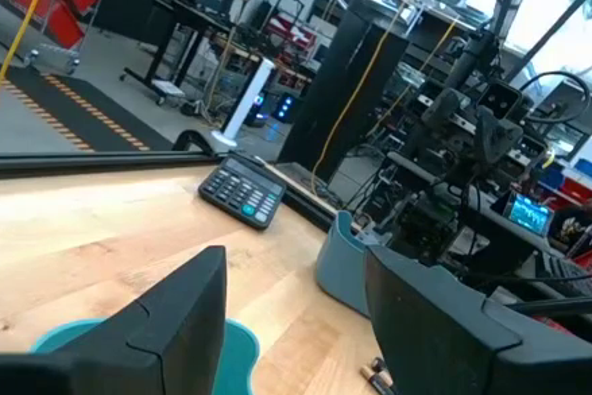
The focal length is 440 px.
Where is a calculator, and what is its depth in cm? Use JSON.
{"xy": [242, 189], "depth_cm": 69.8}
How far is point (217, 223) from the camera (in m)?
0.599
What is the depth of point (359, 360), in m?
0.470
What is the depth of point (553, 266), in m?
1.140
